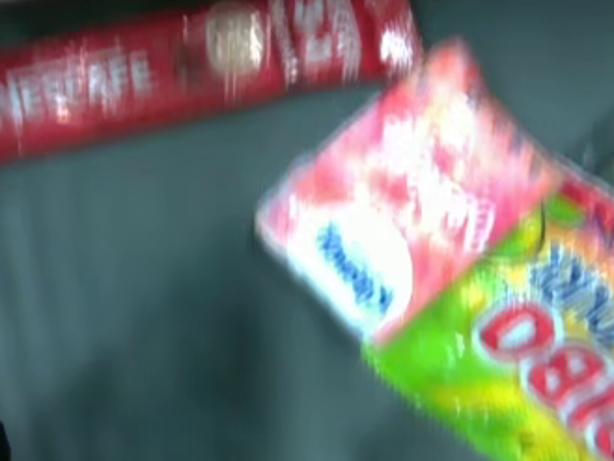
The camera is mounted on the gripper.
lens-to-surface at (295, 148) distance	18.7 cm
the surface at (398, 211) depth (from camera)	16.2 cm
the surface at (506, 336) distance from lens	18.1 cm
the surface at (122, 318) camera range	19.2 cm
